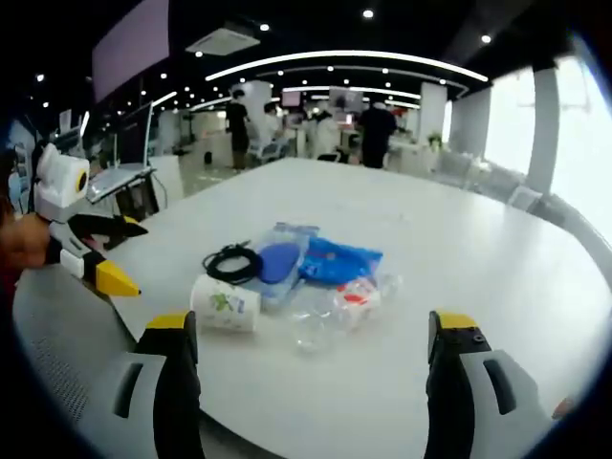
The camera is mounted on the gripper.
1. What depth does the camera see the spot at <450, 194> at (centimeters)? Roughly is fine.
Roughly 80 cm from the viewpoint.
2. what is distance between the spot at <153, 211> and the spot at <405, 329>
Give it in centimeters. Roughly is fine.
It comes to 105 cm.
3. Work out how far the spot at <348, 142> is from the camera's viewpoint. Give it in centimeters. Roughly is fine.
The depth is 337 cm.
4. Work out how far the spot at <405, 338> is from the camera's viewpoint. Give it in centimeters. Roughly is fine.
Looks like 22 cm.
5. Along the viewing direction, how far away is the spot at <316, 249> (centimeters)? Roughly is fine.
The depth is 34 cm.
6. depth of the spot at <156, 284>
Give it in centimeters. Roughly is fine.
It's about 28 cm away.
